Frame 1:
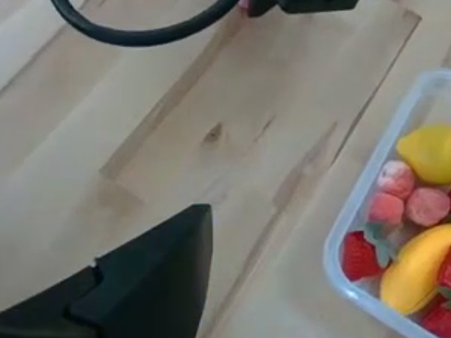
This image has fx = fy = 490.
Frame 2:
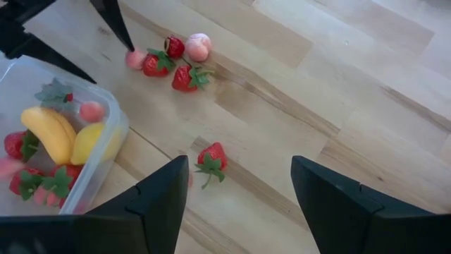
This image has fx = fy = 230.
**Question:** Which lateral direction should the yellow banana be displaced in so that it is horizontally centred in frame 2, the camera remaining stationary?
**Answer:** right

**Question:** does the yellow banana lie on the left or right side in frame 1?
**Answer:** right

